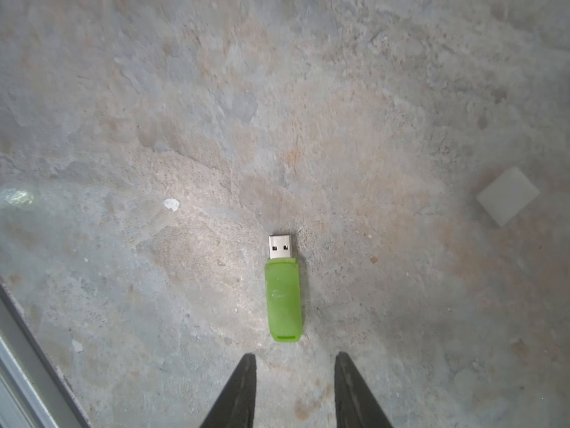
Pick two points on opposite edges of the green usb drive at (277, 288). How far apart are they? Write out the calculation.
True size: about 1.8 cm
Opposite edges: (266, 289), (299, 287)
Size in the image = sqrt((299 - 266)^2 + (289 - 287)^2) = 33 px
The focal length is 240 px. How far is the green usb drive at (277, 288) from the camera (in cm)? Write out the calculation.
Depth = focal length * true size / size in the image = 240 * 1.8 / 33 = 13.1 cm
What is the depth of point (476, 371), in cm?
13.1
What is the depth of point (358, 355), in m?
0.14
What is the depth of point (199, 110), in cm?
13.5
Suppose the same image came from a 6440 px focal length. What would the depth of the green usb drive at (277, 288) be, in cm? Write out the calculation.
Depth = focal length * true size / size in the image = 6440 * 1.8 / 33 = 351.3 cm
